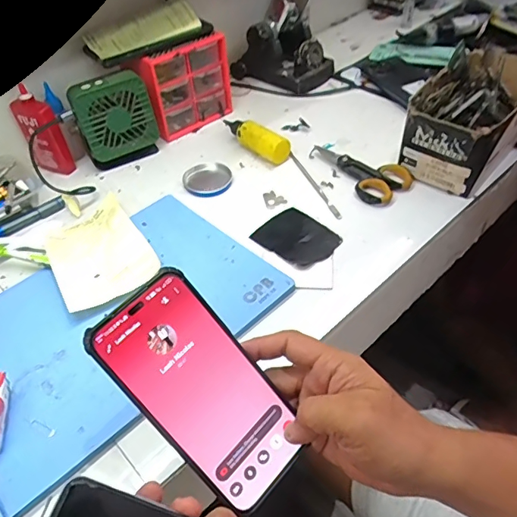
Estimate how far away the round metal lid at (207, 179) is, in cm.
61.5
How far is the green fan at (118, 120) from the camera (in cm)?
63.6
